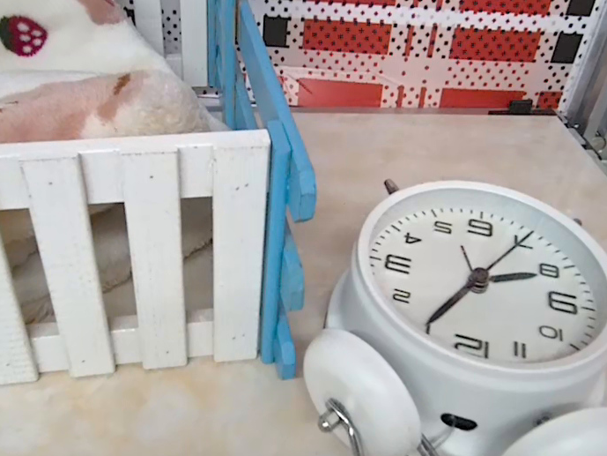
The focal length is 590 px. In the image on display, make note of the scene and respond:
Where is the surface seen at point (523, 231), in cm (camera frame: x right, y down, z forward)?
(9.5, 0.2, 27.3)

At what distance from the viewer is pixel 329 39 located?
467mm

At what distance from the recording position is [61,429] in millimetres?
226

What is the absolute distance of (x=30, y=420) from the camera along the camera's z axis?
0.23m

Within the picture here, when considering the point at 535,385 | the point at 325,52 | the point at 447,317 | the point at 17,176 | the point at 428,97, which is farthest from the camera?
the point at 428,97

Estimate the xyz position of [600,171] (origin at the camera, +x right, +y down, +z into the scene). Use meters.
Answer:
(0.198, -0.035, 0.428)

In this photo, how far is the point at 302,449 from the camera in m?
0.23

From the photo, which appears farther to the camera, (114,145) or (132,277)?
(132,277)

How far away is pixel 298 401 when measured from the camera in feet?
0.82

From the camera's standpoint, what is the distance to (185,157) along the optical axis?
0.643 ft

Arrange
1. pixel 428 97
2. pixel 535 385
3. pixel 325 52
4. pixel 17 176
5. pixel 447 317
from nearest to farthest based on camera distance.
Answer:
pixel 17 176
pixel 535 385
pixel 447 317
pixel 325 52
pixel 428 97

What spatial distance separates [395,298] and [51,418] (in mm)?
146

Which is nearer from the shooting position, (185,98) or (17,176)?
(17,176)

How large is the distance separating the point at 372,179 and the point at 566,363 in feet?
0.66

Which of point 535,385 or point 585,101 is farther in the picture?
point 585,101

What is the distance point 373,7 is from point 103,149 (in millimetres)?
322

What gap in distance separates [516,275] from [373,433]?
0.313 feet

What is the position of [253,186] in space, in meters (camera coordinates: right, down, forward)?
(-0.019, -0.013, 0.209)

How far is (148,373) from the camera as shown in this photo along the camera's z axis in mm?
251

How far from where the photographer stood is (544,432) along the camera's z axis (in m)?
0.20

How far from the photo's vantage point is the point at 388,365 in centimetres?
20.2

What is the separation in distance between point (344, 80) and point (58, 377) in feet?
1.07

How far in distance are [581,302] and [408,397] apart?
0.297 feet
